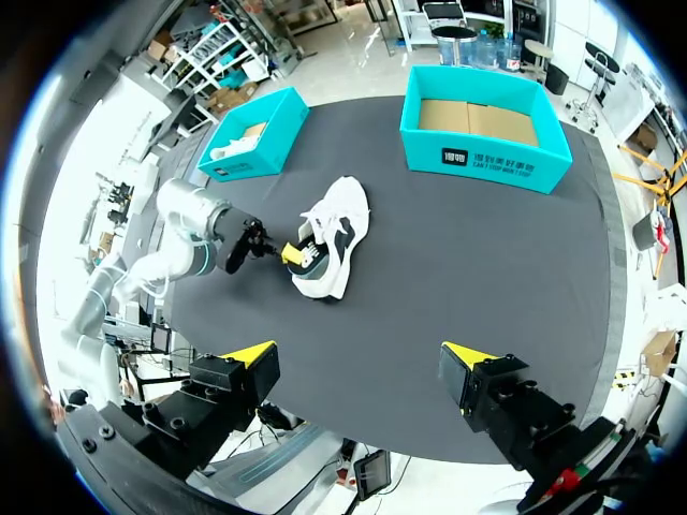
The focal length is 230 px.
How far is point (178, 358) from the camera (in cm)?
138.3
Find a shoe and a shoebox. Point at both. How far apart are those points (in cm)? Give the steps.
Shoe: at (337, 222), depth ≈ 44.6 cm
Shoebox: at (478, 123), depth ≈ 47.3 cm
Difference across the image ≈ 48.0 cm
Depth difference = 47.3 − 44.6 = 2.7 cm
Total distance = √(difference across the image² + depth difference²) = √(48.0² + 2.7²) = 48.1 cm
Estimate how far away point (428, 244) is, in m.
0.459
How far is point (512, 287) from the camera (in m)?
0.385
